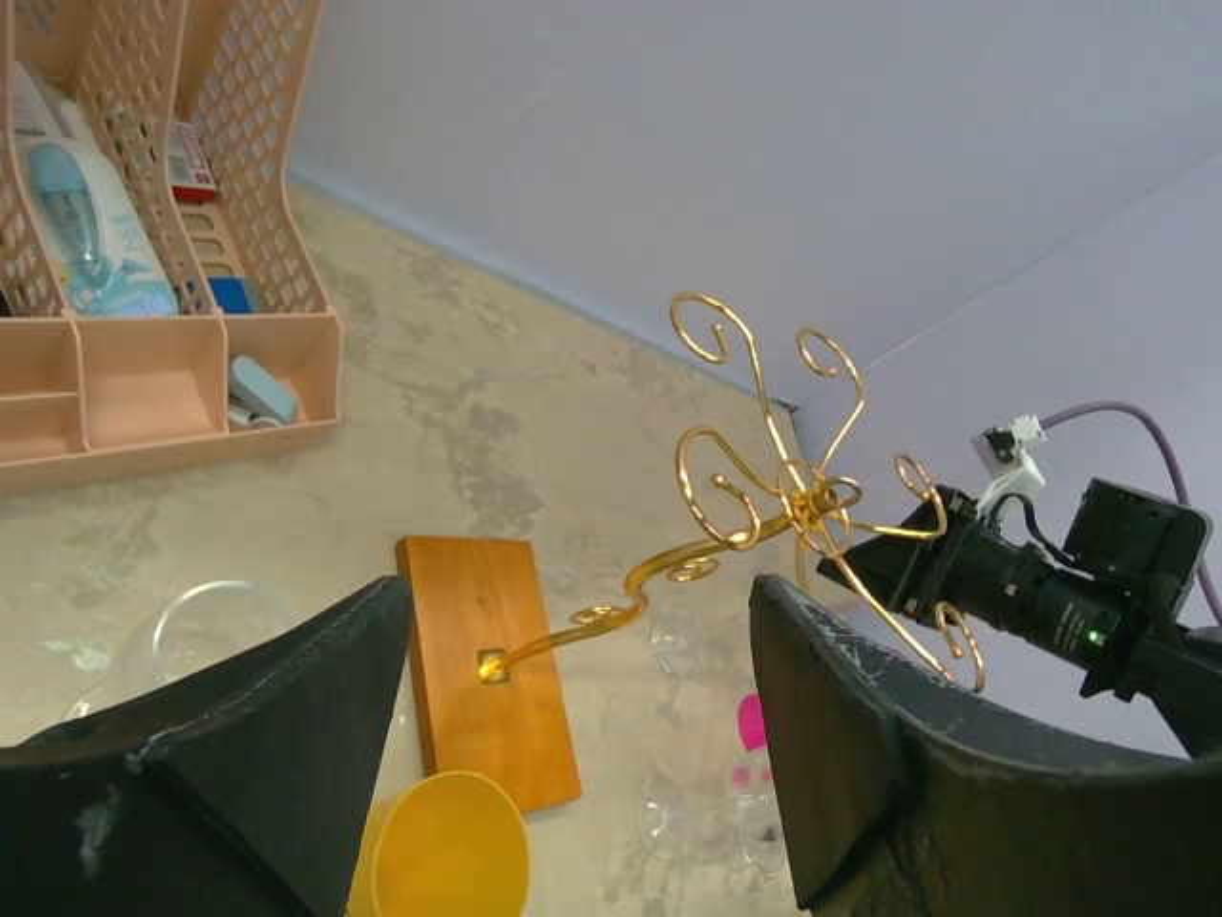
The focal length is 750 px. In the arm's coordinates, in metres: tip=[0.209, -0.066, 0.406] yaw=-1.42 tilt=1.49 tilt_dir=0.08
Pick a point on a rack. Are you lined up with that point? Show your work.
Rack: at (104, 396)
Spot straight below the gripper: (126, 853)
Offset right in the image: about -0.105 m
Offset up in the image: about 0.242 m
Image right, in the arm's axes = (cos(yaw), sin(yaw)) = (cos(-1.42), sin(-1.42)) = (0.150, -0.989)
Image up, in the arm's axes = (-sin(yaw), cos(yaw)) = (0.989, 0.150)
Move = offset right * image right + offset up * image up = -0.105 * (0.150, -0.989) + 0.242 * (0.989, 0.150) = (0.224, 0.140) m
Goal = tip + move = (0.209, -0.066) + (0.224, 0.140) = (0.433, 0.074) m
Length of the move = sqrt(0.224^2 + 0.140^2) = 0.264 m
Lined up (within 0.02 m)? 0.264 >= 0.02, so no
